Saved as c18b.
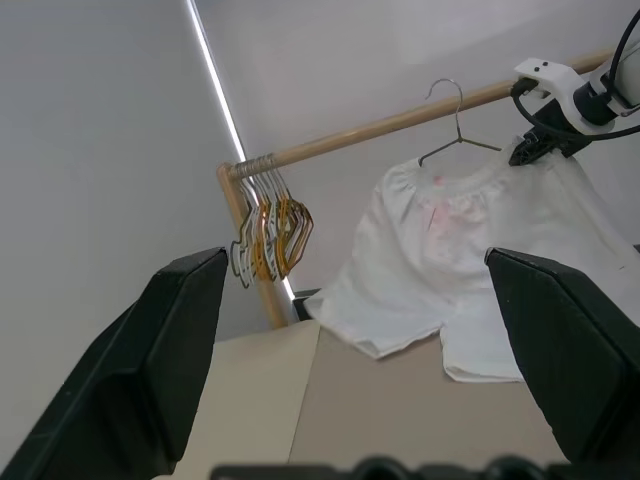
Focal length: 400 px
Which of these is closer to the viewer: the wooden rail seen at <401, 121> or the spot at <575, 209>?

the spot at <575, 209>

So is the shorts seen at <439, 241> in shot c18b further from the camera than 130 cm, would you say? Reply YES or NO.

NO

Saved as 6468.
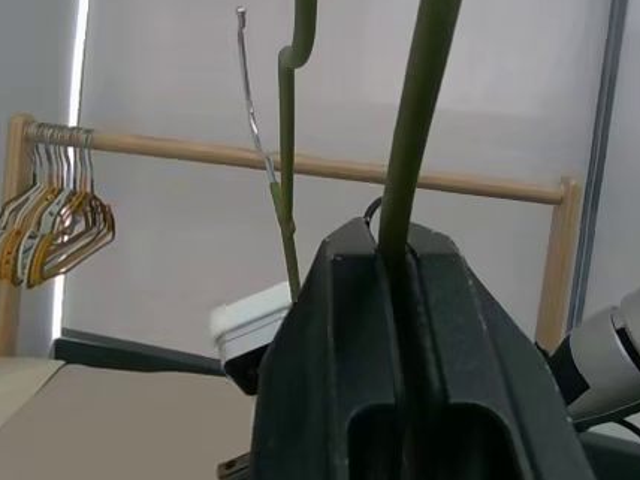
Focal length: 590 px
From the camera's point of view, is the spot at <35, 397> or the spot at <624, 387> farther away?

the spot at <35, 397>

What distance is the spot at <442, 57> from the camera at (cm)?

about 6.3 cm

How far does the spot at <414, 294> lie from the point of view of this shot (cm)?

about 7.1 cm

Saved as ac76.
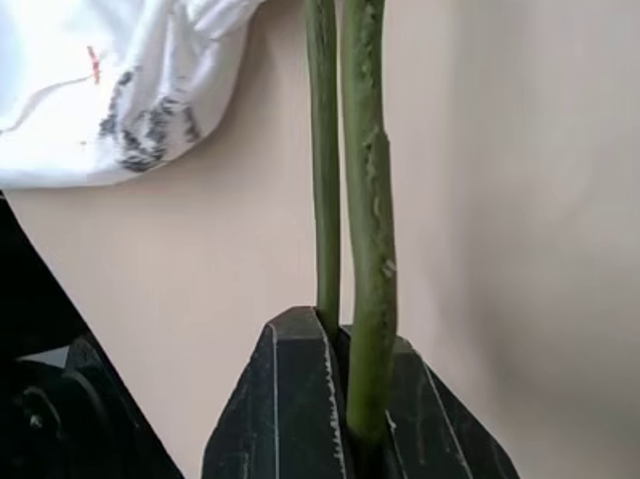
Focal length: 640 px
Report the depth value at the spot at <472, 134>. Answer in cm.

about 11.3 cm

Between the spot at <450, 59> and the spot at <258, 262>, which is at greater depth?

the spot at <258, 262>

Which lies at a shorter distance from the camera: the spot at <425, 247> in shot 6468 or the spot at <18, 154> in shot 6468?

the spot at <425, 247> in shot 6468

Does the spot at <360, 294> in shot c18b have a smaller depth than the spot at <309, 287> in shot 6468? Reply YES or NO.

NO

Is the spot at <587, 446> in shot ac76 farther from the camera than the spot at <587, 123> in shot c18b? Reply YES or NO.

NO

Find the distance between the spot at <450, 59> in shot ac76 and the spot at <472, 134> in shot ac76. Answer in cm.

about 1.4 cm

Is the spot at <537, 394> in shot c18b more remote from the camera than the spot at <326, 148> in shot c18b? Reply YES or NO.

NO

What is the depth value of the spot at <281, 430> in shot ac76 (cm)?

about 6.3 cm

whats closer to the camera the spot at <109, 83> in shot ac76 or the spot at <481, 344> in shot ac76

the spot at <481, 344> in shot ac76

